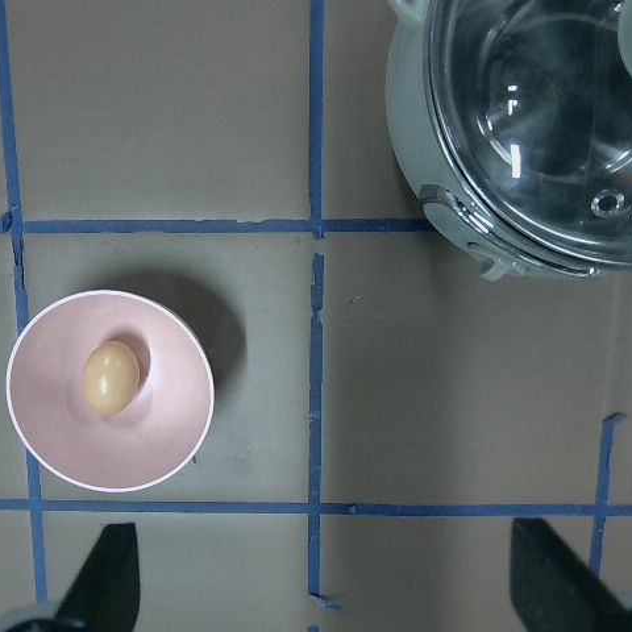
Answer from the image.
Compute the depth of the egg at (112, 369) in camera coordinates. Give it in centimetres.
About 46 cm from the camera.
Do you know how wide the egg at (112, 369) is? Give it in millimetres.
Around 41 mm across.
